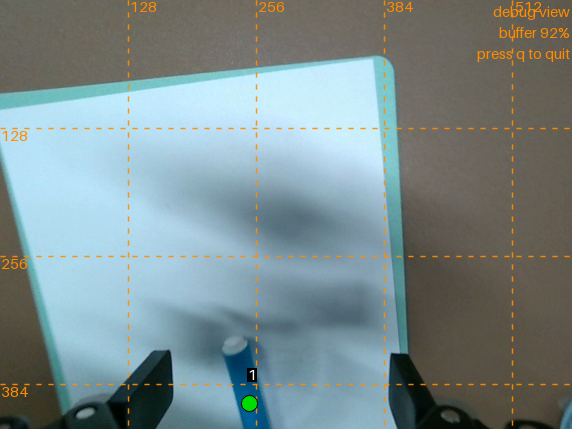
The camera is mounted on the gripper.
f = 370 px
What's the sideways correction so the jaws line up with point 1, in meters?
left 0.024
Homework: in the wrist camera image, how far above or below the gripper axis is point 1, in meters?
down 0.050
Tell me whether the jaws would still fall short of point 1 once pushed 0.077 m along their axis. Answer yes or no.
no
